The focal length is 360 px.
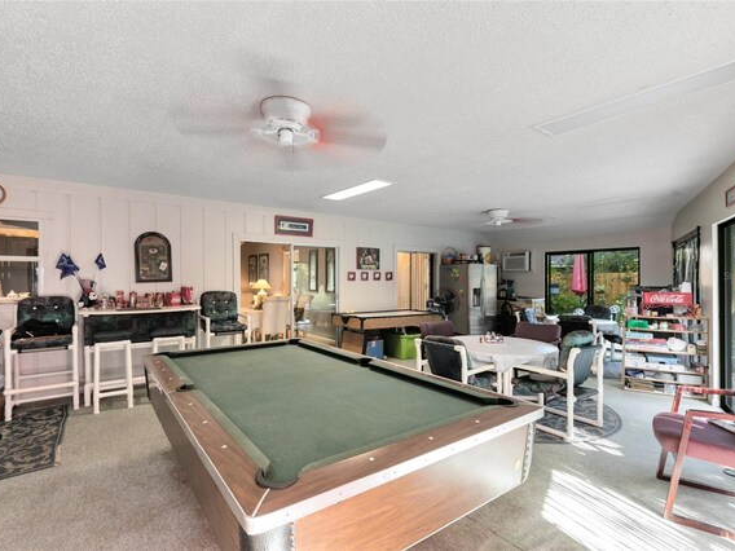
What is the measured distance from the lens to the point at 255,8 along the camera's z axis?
60.2 inches

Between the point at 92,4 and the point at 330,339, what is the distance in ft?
20.6

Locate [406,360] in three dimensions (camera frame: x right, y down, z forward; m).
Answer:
(0.69, 1.51, 6.49)

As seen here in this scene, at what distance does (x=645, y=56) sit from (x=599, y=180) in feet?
9.21

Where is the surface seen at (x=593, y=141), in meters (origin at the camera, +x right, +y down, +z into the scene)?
(1.89, -1.13, 3.13)

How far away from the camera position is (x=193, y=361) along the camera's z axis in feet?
9.51

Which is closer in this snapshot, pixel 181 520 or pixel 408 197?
pixel 181 520

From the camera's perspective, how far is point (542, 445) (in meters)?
3.25

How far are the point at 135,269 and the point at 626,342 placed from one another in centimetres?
672

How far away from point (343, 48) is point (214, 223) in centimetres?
431

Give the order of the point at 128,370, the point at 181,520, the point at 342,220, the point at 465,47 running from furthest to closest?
the point at 342,220 → the point at 128,370 → the point at 181,520 → the point at 465,47

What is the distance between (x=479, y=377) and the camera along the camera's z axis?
12.4 feet

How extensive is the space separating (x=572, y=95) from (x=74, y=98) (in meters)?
3.15

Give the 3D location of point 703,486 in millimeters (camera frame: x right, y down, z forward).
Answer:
(2330, 1472, 2608)

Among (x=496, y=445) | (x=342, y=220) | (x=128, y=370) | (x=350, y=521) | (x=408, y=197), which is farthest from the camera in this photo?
(x=342, y=220)

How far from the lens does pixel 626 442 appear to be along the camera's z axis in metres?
3.33

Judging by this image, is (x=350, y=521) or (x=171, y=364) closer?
(x=350, y=521)

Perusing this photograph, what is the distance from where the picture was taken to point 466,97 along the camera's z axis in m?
2.35

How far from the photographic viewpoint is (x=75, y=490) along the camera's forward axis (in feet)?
8.05

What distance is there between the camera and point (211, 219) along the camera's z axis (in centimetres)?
546

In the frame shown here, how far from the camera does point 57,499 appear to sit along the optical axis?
2.35 m

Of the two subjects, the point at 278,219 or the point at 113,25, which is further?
the point at 278,219

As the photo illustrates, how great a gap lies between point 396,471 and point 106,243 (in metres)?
5.05
